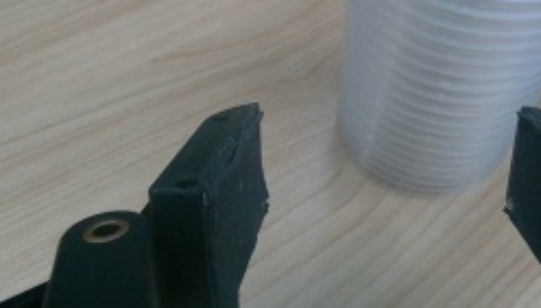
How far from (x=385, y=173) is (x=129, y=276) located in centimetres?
12.4

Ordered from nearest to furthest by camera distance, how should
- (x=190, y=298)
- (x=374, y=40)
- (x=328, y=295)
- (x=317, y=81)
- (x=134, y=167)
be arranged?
(x=190, y=298) < (x=374, y=40) < (x=328, y=295) < (x=134, y=167) < (x=317, y=81)

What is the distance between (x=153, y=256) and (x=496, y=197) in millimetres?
145

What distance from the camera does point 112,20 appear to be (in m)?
0.240

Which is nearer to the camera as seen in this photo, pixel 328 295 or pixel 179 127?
pixel 328 295

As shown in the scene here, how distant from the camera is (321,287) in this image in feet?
0.518

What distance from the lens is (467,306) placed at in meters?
0.150

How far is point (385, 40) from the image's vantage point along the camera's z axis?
12.8cm

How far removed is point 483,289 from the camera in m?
0.153

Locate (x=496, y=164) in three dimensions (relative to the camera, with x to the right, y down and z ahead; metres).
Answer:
(0.086, 0.004, 0.171)

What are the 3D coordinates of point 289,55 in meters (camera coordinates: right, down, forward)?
(0.009, -0.046, 0.221)

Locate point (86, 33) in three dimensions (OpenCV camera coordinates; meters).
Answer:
(-0.085, -0.057, 0.235)

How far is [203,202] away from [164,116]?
0.137 meters

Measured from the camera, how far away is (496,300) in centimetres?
15.0

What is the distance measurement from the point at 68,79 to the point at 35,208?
0.206 feet

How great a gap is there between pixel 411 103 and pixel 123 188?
0.360 feet

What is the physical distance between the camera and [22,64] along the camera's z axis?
0.741 ft

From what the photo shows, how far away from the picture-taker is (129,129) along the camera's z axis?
0.201m

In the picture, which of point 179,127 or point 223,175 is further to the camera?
point 179,127

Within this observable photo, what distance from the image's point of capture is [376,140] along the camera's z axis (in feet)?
0.535

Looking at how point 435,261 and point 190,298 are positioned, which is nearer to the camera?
point 190,298

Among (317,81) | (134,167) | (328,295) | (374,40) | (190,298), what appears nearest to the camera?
(190,298)
